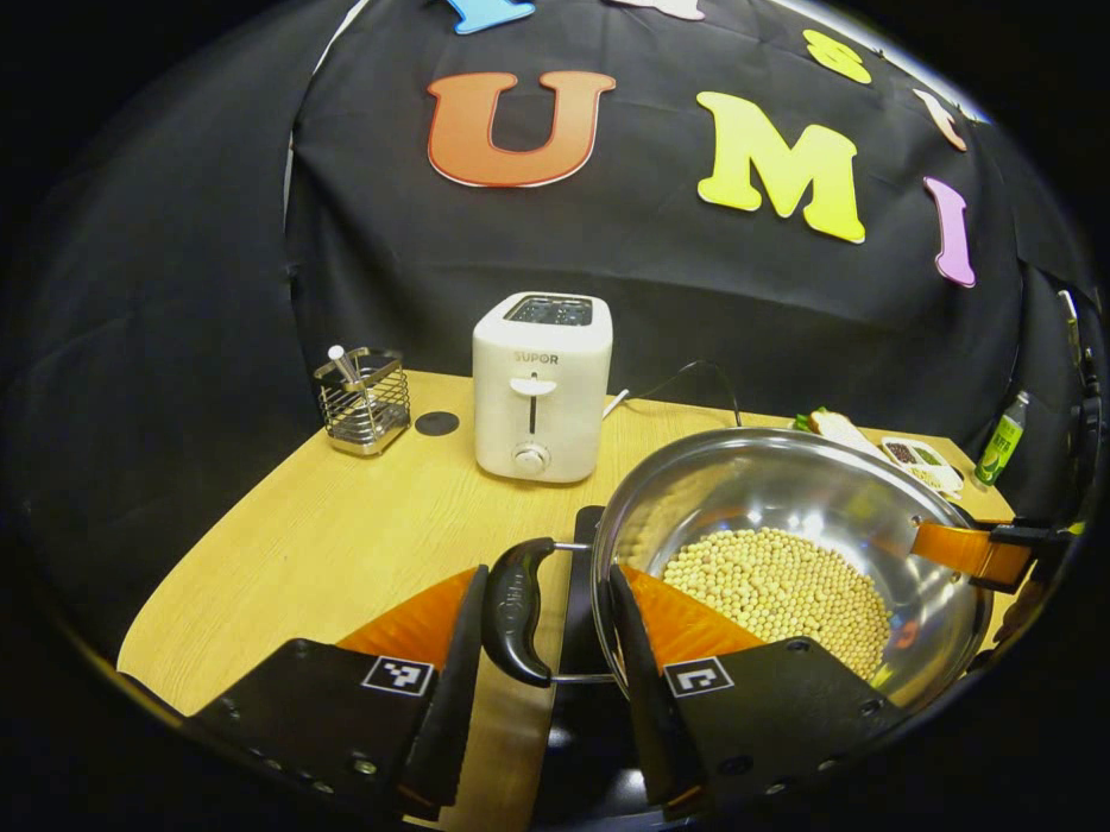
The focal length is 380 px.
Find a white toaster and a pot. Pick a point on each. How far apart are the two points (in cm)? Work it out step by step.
White toaster: pixel (544, 334), depth ≈ 30.7 cm
Pot: pixel (735, 477), depth ≈ 23.4 cm
Difference in the image plane ≈ 17.9 cm
Depth difference = 30.7 - 23.4 = 7.3 cm
Straight-line distance = sqrt(difference in the image plane^2 + depth difference^2) = sqrt(17.9^2 + 7.3^2) = 19.3 cm
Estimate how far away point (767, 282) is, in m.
0.543
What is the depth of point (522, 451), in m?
0.347
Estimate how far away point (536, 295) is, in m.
0.458
